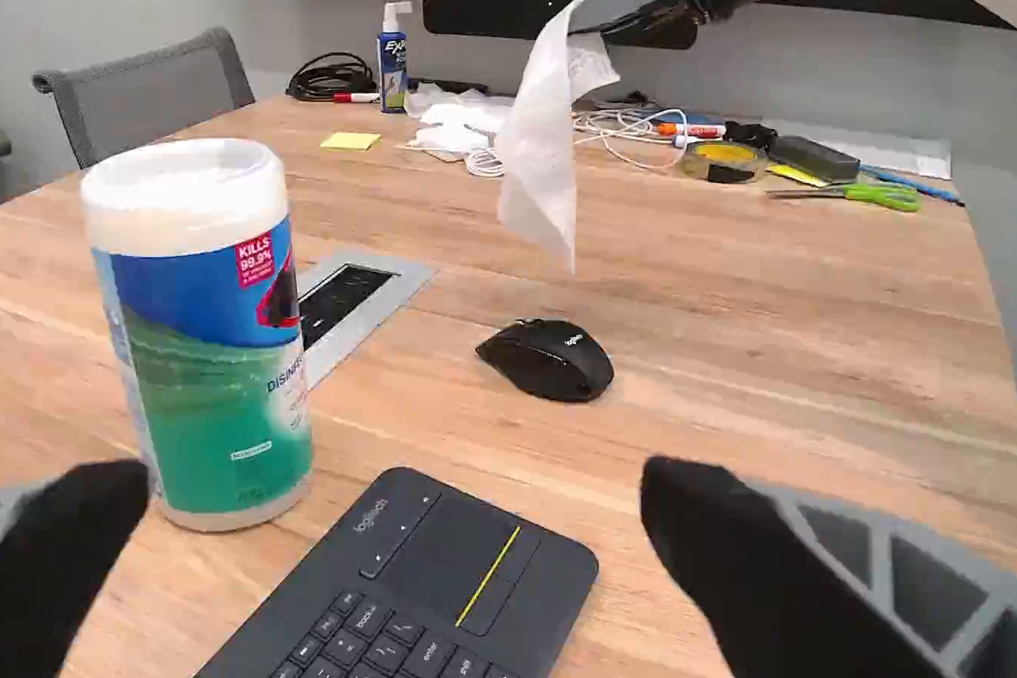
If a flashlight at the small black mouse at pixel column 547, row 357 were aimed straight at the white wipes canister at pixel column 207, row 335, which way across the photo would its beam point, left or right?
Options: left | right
left

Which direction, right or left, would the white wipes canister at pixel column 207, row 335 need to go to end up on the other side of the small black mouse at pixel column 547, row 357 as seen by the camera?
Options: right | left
right

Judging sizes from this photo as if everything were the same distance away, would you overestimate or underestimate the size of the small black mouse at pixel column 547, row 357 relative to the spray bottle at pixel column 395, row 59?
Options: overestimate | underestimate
overestimate

